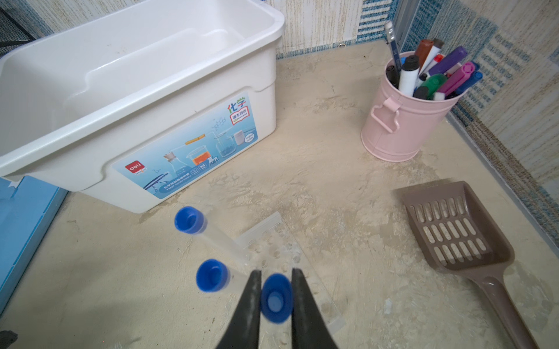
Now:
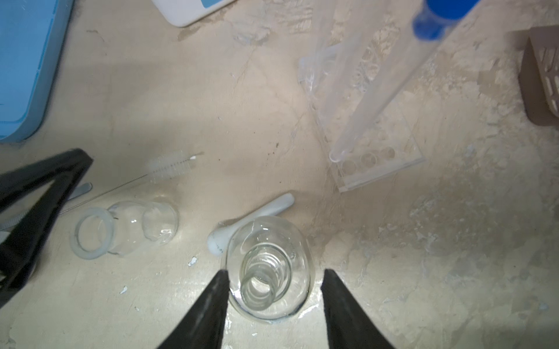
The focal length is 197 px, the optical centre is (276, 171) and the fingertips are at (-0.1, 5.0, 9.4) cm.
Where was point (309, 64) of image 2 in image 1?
[241, 240]
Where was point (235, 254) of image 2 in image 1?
out of view
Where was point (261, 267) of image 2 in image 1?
out of view
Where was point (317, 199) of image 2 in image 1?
out of view
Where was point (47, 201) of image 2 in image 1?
out of view
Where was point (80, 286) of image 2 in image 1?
out of view
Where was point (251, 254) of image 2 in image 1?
out of view
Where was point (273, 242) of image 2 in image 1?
out of view
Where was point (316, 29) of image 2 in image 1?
[248, 202]
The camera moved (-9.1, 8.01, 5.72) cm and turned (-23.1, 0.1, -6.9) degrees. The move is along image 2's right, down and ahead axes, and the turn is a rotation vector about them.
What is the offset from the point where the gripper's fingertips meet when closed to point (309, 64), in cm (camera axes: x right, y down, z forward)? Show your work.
Same point in image 1: (241, 240)
Lens distortion: small, but non-square pixels can throw off triangulation
Depth ≈ 23.7 cm
Right of the camera ≈ 4.0 cm
Down from the camera ≈ -12.1 cm
Offset = (right, down, depth) - fingertips = (4.0, -12.1, 23.7) - (-0.1, 5.0, 9.4) = (4.1, -17.1, 14.3) cm
Between the fingers? no
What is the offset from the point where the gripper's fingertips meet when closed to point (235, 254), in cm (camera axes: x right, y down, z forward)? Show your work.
Same point in image 1: out of view, so can't triangulate
Depth ≈ 16.0 cm
Right of the camera ≈ -3.4 cm
Down from the camera ≈ 6.2 cm
Offset = (right, down, depth) - fingertips = (-3.4, 6.2, 16.0) - (-0.1, 5.0, 9.4) = (-3.3, 1.2, 6.6) cm
Between the fingers? no
